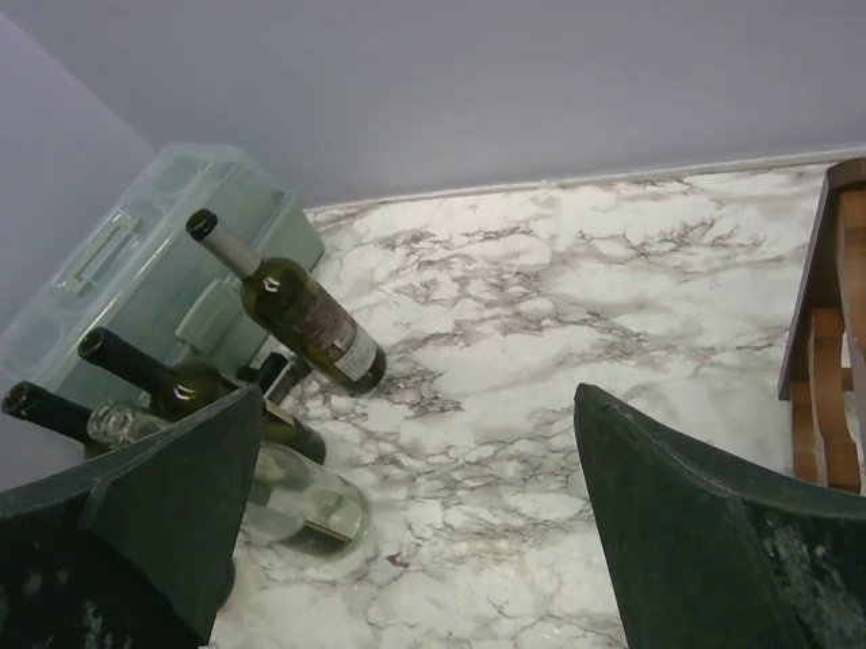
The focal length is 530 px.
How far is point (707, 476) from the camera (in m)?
0.081
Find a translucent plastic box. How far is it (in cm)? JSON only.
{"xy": [140, 280], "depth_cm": 62.1}
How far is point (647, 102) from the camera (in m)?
0.595
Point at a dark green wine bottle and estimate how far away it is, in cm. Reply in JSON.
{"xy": [280, 296], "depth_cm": 51.8}
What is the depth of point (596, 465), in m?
0.127
